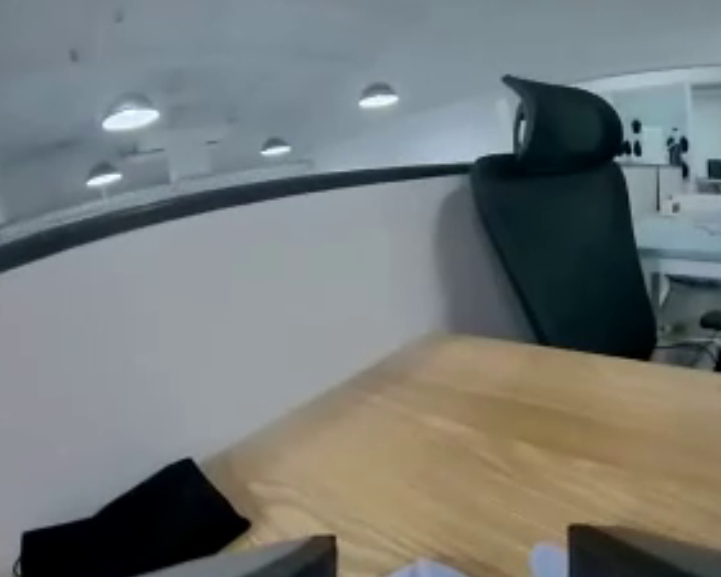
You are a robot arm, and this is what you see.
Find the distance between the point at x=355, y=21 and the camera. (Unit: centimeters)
around 447.1 centimeters
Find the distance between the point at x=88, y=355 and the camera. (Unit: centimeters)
around 30.9 centimeters
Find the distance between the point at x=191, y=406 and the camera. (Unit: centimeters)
around 36.6 centimeters
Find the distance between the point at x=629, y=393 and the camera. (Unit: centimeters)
around 31.3 centimeters
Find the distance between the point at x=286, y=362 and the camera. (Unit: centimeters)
around 43.4 centimeters
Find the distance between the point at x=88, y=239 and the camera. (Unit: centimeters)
around 31.3 centimeters
